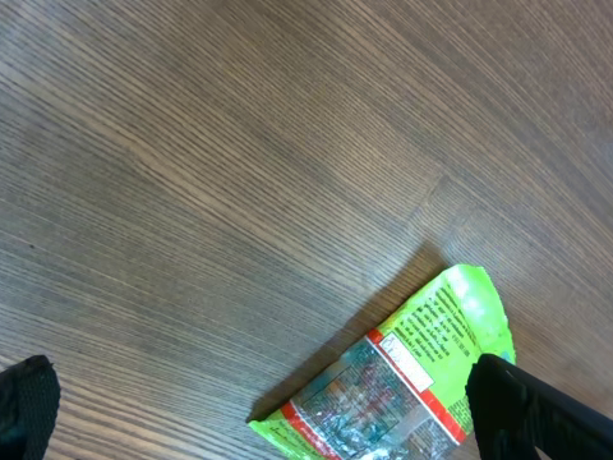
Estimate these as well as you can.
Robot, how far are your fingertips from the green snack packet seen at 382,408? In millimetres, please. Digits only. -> 211
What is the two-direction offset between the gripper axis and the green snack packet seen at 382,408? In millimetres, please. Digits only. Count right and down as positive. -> (77, 153)
